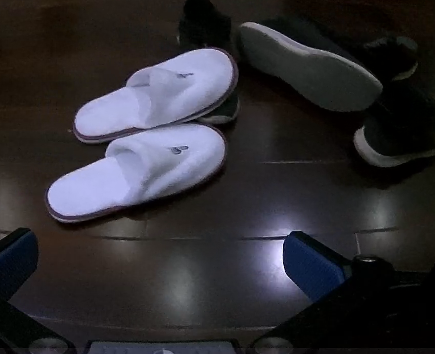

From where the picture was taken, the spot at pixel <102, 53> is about 69 centimetres away.
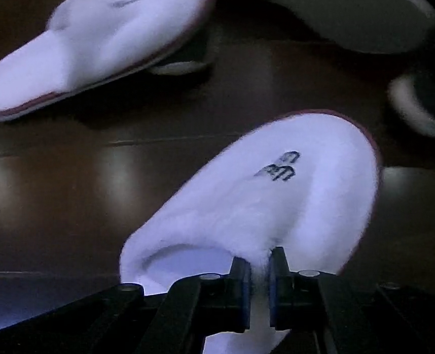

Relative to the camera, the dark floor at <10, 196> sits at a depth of 33 centimetres.
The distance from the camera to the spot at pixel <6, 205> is 33 centimetres.
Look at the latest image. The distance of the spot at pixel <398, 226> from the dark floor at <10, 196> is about 37 centimetres.
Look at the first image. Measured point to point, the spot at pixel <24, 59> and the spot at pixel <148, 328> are 58 centimetres apart.
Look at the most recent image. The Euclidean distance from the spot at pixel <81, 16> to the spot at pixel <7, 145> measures 15 centimetres.
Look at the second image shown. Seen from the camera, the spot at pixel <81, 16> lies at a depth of 30 centimetres.
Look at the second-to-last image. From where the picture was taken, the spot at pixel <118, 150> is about 53 centimetres away.
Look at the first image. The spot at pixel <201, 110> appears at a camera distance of 55 centimetres.
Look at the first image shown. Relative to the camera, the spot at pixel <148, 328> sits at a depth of 43 centimetres.
